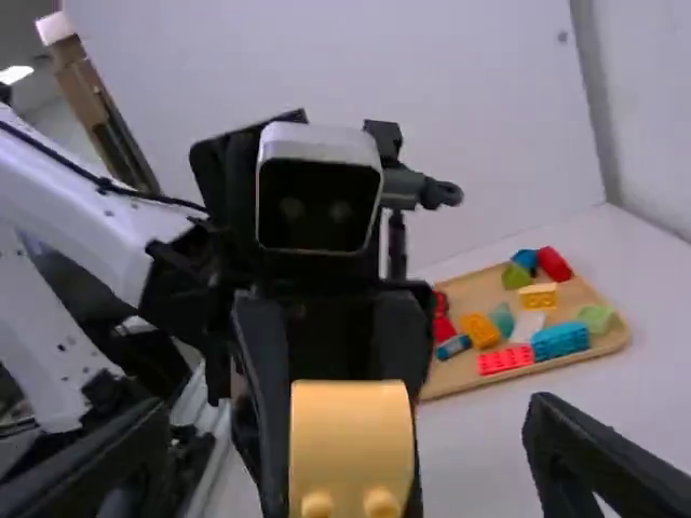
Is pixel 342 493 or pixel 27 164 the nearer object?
pixel 342 493

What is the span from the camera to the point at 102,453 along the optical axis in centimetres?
6.9

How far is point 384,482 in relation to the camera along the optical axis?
0.098m

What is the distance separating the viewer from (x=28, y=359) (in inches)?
13.90

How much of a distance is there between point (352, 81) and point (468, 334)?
0.467m

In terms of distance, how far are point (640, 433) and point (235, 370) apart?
1.262 feet

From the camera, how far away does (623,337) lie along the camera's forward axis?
0.470 m

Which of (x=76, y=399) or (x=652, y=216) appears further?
(x=652, y=216)

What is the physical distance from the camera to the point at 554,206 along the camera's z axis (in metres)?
0.802

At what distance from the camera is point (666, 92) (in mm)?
574

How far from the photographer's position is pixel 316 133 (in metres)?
0.152

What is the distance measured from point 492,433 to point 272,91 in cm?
63.4

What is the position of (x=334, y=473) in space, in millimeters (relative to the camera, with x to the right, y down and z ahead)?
(-3, 49, 98)

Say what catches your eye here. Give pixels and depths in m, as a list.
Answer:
- block (353, 437): 0.104 m

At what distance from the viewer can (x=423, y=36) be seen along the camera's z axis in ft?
2.294

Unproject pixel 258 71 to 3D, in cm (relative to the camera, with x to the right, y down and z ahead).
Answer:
(-15.3, -33.3, 72.9)

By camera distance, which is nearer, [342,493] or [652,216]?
[342,493]

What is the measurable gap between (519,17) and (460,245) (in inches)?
15.81
